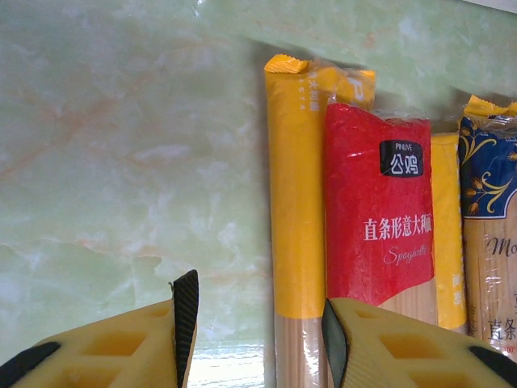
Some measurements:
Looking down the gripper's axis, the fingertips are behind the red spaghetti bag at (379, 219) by 7.6 centimetres.
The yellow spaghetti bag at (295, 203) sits 9.4 centimetres from the gripper's fingertips.
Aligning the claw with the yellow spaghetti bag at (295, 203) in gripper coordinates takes 1.8 centimetres to the right and 2.2 centimetres down.
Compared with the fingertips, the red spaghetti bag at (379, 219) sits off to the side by 6.3 centimetres to the right.
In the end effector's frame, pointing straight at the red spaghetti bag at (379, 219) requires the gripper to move down.
